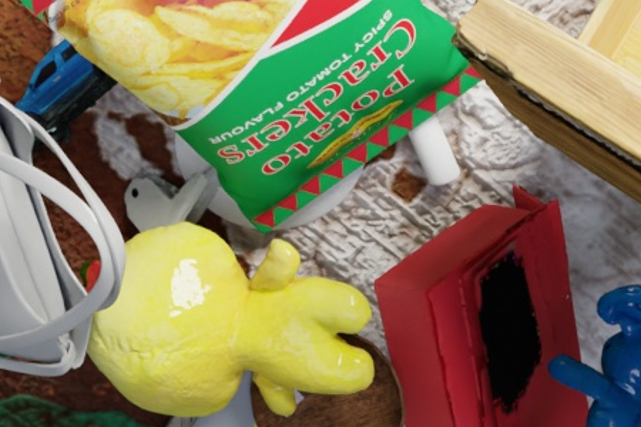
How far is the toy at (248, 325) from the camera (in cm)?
84.9
